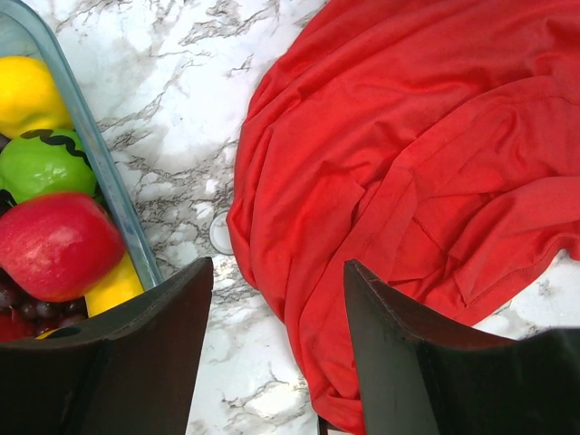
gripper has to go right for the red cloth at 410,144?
yes
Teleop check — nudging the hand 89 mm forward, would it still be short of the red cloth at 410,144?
yes
